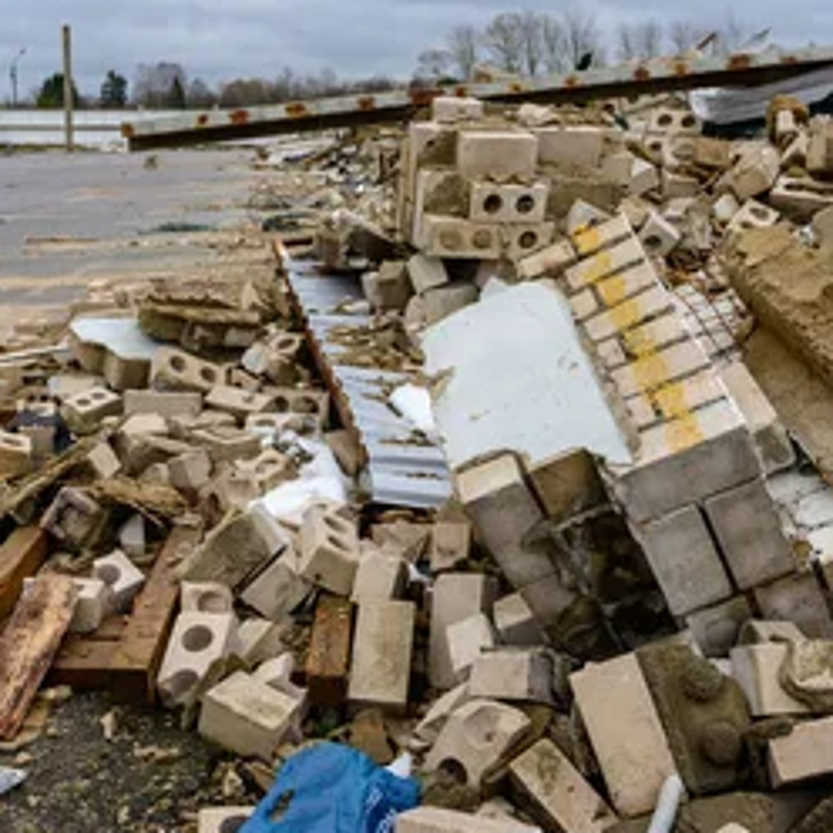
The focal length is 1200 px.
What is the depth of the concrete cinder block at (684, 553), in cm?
362.3
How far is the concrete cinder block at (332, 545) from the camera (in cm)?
470.3
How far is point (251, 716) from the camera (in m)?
3.898
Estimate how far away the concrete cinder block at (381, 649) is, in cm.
416.8
